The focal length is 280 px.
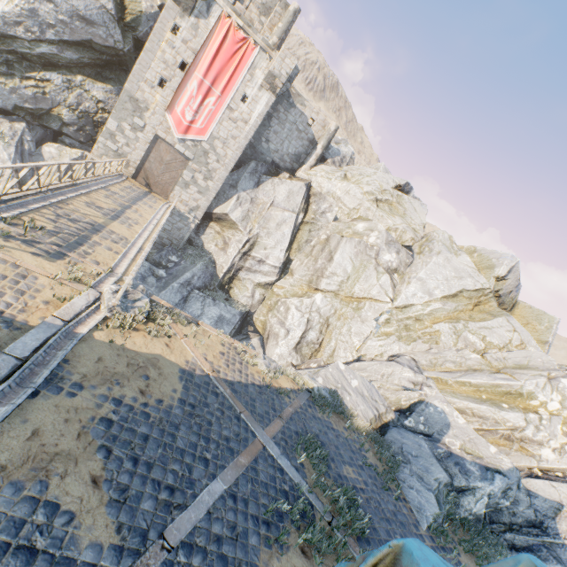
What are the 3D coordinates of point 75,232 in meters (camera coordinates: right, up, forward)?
(-7.33, 1.80, 10.01)

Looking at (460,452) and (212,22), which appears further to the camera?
(212,22)

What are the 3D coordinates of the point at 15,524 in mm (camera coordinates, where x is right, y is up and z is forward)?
(-3250, -2927, 3438)

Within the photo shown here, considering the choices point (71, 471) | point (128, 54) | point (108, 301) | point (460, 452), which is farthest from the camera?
point (128, 54)

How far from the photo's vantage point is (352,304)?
2139cm

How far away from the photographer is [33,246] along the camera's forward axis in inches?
311

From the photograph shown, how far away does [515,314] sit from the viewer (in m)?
24.1

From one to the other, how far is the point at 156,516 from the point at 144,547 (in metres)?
0.43

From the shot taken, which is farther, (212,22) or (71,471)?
(212,22)

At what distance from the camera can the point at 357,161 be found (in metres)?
63.8

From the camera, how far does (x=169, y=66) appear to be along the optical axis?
20.4 m

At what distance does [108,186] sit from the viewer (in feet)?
55.8

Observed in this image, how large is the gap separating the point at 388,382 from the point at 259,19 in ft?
101

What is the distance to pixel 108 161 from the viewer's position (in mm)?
16969

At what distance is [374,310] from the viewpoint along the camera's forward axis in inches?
809

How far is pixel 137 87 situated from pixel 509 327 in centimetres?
3103

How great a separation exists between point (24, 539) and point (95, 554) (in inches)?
33.1

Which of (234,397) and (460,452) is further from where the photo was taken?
(460,452)

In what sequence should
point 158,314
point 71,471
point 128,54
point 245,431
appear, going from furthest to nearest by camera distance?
point 128,54 > point 158,314 > point 245,431 > point 71,471

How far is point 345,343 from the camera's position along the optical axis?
790 inches

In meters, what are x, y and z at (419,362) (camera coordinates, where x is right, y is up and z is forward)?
(8.42, -4.91, 17.55)

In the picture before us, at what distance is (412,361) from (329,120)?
7119 cm

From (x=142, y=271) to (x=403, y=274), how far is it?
818 inches
